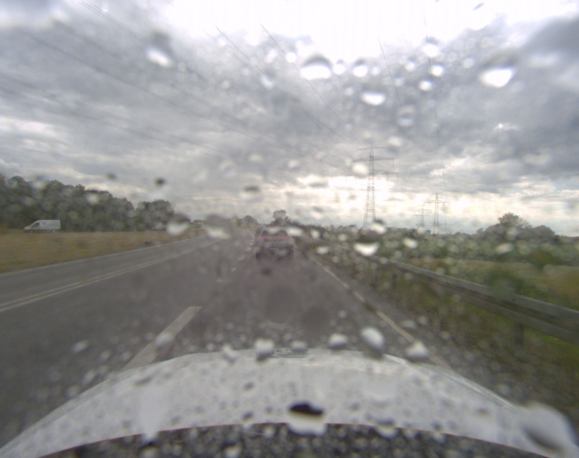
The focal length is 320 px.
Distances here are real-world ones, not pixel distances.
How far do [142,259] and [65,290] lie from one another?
8.20m

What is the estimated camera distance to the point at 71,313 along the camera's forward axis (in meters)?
5.85

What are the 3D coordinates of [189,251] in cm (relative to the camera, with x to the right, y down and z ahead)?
(-648, 144, 2071)

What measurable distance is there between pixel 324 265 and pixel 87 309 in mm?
8417

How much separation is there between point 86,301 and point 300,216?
29.1 ft

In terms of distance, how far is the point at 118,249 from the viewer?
2435 centimetres

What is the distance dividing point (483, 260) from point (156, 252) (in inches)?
1500

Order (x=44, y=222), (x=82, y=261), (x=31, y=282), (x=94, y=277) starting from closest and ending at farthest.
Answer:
1. (x=31, y=282)
2. (x=94, y=277)
3. (x=82, y=261)
4. (x=44, y=222)

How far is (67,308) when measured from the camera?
6.35m

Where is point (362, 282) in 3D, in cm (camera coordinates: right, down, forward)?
(200, 147, 908)

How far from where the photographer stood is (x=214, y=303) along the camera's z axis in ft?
21.5

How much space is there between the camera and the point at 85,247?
85.2ft

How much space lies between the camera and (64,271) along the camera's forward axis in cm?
1184

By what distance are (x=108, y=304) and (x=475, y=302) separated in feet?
21.8

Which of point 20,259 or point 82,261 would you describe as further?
point 20,259

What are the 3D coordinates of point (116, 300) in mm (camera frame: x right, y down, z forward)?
(-3772, 1533, 6924)

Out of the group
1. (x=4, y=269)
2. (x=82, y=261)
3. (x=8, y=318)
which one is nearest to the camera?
(x=8, y=318)

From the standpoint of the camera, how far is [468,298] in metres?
4.69

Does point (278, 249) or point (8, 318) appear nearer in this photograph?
point (8, 318)

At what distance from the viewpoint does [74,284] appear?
9.03 metres

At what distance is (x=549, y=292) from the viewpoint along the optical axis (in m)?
13.0

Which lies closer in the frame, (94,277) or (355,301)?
(355,301)

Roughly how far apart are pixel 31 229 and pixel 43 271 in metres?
56.5
